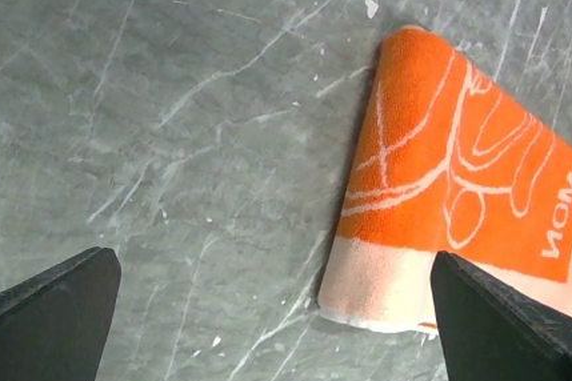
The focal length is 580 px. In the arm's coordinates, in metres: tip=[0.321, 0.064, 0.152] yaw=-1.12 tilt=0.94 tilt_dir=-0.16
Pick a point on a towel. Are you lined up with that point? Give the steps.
Towel: pixel (472, 187)
Going straight down, the gripper lands at: (83, 186)
Gap right in the picture: about 0.274 m
Gap up in the picture: about -0.022 m
Picture right, in the arm's axes = (cos(yaw), sin(yaw)) = (cos(-1.12), sin(-1.12)) = (0.436, -0.900)
Picture up, in the arm's axes = (-sin(yaw), cos(yaw)) = (0.900, 0.436)
Move = gap right * picture right + gap up * picture up = 0.274 * (0.436, -0.900) + (-0.022) * (0.900, 0.436) = (0.100, -0.256) m
Goal = tip + move = (0.321, 0.064) + (0.100, -0.256) = (0.421, -0.192) m
Distance to move = sqrt(0.100^2 + (-0.256)^2) = 0.275 m
Lined up (within 0.02 m)? 0.275 >= 0.02, so no
